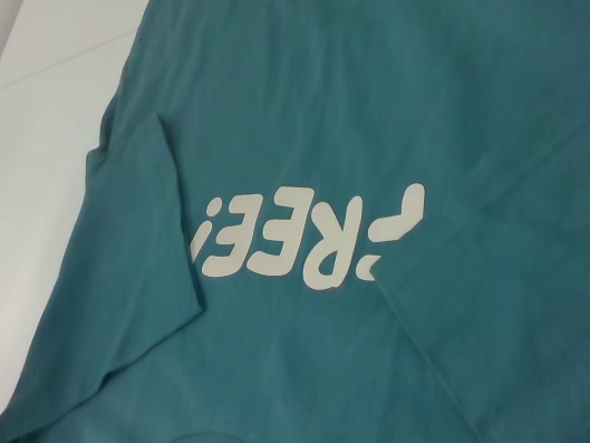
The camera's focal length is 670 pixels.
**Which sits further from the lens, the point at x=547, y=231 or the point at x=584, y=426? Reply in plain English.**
The point at x=547, y=231 is the farther one.

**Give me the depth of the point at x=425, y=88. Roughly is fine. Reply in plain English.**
The point at x=425, y=88 sits about 0.35 m away.

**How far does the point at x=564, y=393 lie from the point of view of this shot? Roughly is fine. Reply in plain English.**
Maybe 0.24 m.

